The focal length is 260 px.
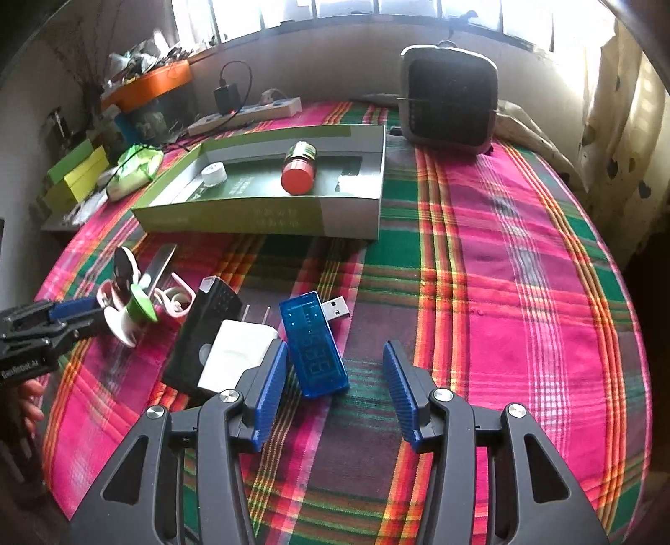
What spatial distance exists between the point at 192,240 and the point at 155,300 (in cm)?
6.5

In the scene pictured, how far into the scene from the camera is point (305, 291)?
156mm

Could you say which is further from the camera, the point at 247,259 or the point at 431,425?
the point at 247,259

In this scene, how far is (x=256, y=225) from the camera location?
18.5 centimetres

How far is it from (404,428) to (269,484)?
0.07m

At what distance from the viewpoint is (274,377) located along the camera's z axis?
3.65 inches

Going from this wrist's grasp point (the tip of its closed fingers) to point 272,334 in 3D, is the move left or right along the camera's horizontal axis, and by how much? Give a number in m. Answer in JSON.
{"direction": "left", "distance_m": 0.030}

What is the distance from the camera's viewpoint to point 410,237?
17.5 centimetres

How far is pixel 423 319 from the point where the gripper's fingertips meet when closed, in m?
0.05

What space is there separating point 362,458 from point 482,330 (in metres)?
0.09

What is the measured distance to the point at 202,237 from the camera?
0.20 meters

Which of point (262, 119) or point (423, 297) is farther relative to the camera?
point (262, 119)

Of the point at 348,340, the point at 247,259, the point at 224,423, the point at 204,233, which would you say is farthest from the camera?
the point at 204,233

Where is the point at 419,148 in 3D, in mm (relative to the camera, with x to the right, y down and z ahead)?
(103, -159, 267)

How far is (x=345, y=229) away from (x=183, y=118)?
717 mm

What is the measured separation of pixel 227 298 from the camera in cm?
13.5

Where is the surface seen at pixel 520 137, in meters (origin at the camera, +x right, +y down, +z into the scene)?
(0.308, -0.237, 0.291)

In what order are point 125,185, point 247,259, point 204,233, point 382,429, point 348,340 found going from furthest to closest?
point 125,185 > point 204,233 > point 247,259 > point 348,340 > point 382,429

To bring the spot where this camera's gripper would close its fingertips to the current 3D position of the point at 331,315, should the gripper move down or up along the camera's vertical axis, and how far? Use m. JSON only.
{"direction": "up", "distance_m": 0.019}

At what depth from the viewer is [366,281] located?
155mm

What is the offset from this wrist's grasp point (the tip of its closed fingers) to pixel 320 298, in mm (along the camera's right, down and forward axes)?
(-8, -26, 22)

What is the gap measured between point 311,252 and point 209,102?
70.6 cm

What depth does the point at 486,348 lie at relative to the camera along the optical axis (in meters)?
0.12

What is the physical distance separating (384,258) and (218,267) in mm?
118

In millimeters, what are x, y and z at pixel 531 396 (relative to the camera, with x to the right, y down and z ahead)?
(106, 61, 97)

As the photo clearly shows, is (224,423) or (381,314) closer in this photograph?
(224,423)

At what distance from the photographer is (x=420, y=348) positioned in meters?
0.13
